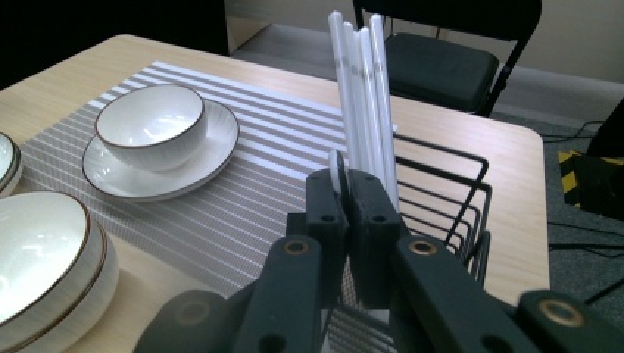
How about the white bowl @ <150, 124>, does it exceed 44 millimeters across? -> Yep.
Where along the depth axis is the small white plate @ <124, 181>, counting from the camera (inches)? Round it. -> About 15 inches.
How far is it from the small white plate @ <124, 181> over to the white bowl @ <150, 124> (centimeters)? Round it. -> About 7 centimeters.
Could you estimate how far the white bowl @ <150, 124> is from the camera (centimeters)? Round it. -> About 38 centimeters.
